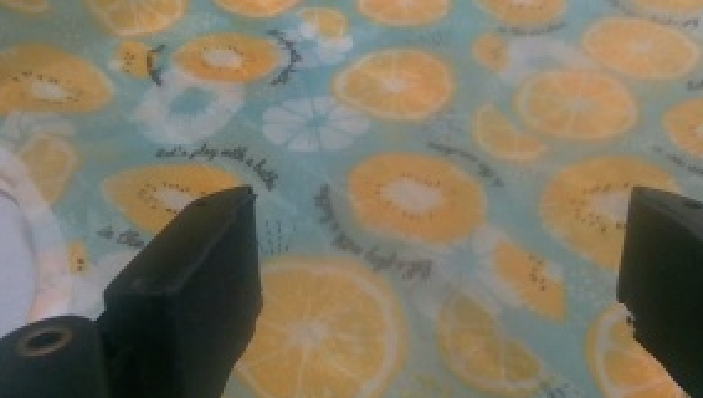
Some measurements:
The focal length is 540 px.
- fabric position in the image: <426, 192>
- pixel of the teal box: No teal box visible.
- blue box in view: N.
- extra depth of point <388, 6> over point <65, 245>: 0.091 m.
